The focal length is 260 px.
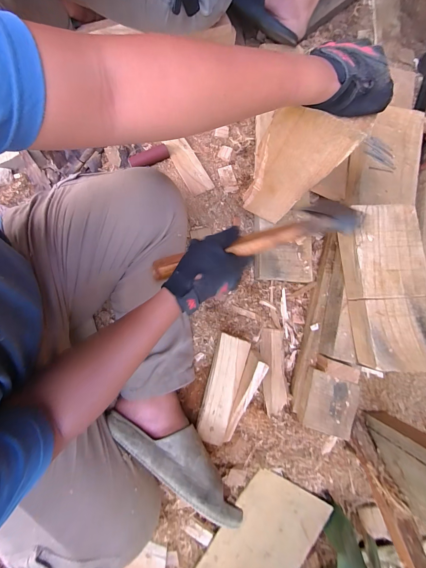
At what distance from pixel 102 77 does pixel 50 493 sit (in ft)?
1.883

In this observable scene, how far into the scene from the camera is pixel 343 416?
0.567 metres

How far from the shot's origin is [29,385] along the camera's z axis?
0.338 meters

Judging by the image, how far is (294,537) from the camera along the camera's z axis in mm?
712

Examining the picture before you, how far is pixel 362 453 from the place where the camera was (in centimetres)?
58.5

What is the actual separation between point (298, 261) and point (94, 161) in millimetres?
574

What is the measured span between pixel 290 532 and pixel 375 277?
61.4cm

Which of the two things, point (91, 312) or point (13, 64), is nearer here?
point (13, 64)

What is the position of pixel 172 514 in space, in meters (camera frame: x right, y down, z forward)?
(-0.096, 0.469, 0.624)

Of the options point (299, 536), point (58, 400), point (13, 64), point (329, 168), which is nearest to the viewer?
point (13, 64)

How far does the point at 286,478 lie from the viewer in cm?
69.0

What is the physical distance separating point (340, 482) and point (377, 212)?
2.206 feet

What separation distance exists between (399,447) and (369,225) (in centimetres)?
38.1

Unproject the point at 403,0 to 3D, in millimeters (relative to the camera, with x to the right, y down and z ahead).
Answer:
(559, -850, 704)

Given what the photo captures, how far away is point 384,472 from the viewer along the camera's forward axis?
558 millimetres

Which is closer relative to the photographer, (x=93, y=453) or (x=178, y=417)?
(x=93, y=453)

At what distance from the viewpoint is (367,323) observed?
0.505 metres

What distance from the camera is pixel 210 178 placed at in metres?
0.632

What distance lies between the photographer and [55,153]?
55.5cm

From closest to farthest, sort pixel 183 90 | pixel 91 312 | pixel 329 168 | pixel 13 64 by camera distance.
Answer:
1. pixel 13 64
2. pixel 183 90
3. pixel 329 168
4. pixel 91 312

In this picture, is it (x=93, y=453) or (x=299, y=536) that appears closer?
(x=93, y=453)

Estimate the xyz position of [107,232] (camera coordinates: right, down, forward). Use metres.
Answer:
(-0.191, -0.098, 0.426)

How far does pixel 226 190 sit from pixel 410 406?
0.644 meters
